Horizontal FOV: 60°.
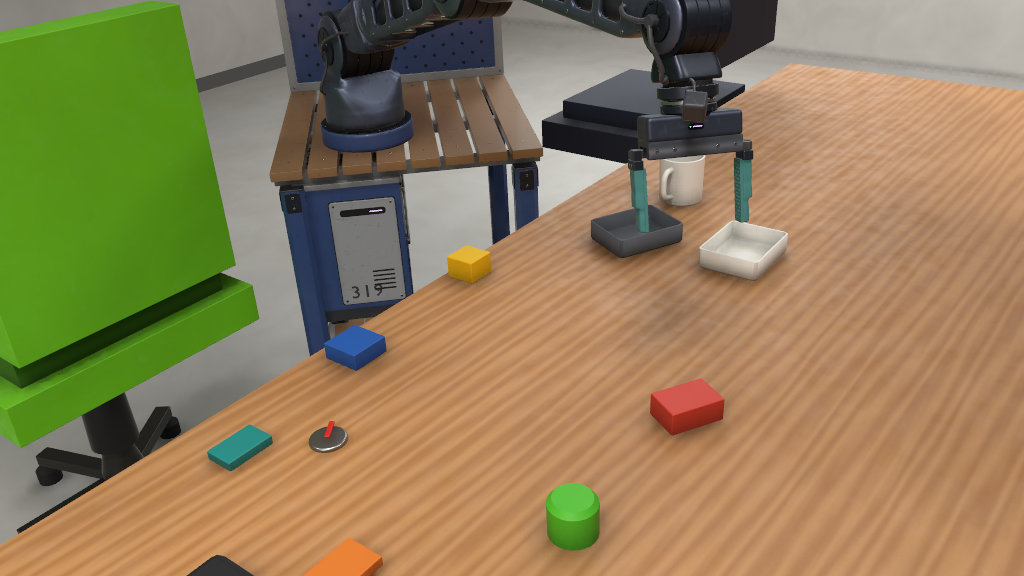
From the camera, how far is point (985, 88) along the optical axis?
94.21 inches

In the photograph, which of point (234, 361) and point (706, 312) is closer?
point (706, 312)

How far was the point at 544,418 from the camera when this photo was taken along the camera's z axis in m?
1.198

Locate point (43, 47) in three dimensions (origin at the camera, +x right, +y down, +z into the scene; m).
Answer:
(-0.784, -0.403, 1.490)

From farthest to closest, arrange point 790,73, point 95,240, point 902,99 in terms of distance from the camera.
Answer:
point 790,73 → point 902,99 → point 95,240

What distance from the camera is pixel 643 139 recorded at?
1.016 m

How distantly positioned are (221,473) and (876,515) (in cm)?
79.1

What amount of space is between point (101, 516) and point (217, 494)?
13.5cm

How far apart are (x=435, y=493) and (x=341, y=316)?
994mm

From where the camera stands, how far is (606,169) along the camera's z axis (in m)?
4.033

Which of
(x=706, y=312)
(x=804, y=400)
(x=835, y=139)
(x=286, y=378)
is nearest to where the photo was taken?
(x=804, y=400)

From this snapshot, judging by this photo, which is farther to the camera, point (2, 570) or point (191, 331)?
point (191, 331)

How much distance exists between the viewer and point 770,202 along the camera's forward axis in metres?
1.794

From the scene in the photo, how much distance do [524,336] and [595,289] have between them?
0.188m

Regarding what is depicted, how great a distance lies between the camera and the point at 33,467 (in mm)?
2336

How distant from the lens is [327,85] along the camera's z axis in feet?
6.082

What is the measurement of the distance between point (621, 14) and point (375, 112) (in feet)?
3.085

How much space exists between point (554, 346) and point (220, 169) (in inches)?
130.99

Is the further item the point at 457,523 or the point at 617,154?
the point at 617,154

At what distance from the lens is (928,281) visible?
4.853 feet

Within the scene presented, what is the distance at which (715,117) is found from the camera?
1.001 metres

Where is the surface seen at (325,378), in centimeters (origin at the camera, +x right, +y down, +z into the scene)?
(-27.4, 13.3, 130.8)

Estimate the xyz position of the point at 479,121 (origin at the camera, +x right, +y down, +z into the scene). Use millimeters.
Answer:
(-74, -379, 2024)
